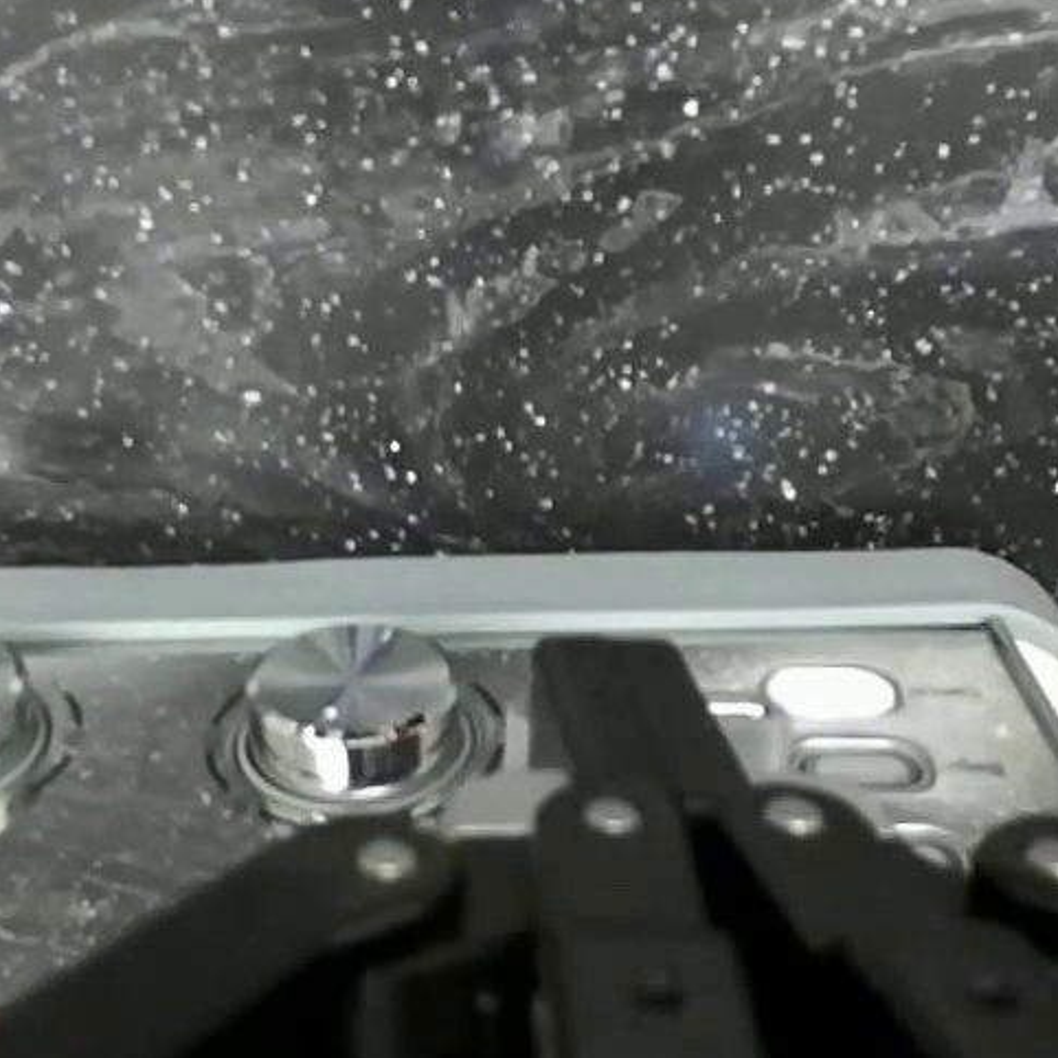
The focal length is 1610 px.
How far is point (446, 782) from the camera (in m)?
0.202
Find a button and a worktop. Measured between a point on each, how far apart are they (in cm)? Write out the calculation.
Button: at (833, 692), depth ≈ 21.4 cm
Worktop: at (209, 211), depth ≈ 23.4 cm
Gap in the image plane ≈ 10.8 cm
Depth gap = 23.4 − 21.4 = 2.0 cm
Distance = √(gap in the image plane² + depth gap²) = √(10.8² + 2.0²) = 11.0 cm
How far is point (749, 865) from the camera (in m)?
0.123
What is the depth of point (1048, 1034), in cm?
9.4
